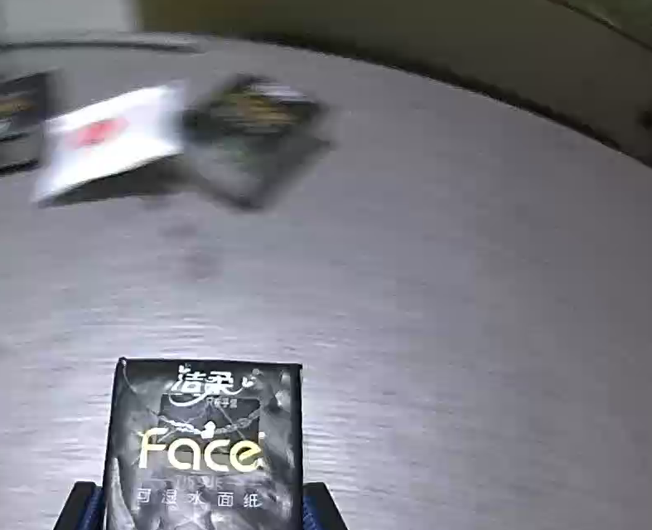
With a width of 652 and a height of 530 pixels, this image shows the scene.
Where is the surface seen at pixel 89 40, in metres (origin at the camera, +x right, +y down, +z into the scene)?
(-0.138, -0.150, 0.278)

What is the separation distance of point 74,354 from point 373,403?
0.344 feet

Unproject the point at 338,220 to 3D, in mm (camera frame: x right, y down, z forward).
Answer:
(5, -18, 210)

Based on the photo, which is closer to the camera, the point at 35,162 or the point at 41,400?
the point at 41,400

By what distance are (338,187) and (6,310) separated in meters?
0.145

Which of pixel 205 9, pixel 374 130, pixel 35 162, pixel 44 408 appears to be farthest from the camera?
pixel 205 9

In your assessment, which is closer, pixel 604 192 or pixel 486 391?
pixel 486 391

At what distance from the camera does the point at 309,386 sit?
0.167m

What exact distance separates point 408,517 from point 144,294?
0.121 m

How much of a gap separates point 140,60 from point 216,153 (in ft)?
0.377

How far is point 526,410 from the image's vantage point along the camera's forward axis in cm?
17.4

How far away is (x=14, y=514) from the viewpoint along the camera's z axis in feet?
0.405

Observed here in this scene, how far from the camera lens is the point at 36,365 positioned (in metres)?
0.155

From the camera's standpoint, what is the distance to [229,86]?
231 millimetres

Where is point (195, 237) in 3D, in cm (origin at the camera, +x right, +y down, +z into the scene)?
(-5.0, -1.1, 19.5)

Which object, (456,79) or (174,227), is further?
(456,79)

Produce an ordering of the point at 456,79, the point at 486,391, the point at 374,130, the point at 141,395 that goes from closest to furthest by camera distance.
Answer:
1. the point at 141,395
2. the point at 486,391
3. the point at 374,130
4. the point at 456,79

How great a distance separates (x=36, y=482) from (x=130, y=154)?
0.434ft

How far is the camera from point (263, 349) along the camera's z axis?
0.563 feet

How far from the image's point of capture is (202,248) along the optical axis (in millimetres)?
192

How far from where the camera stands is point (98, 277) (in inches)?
7.03

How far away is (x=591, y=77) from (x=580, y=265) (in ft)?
2.258

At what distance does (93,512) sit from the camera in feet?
0.302
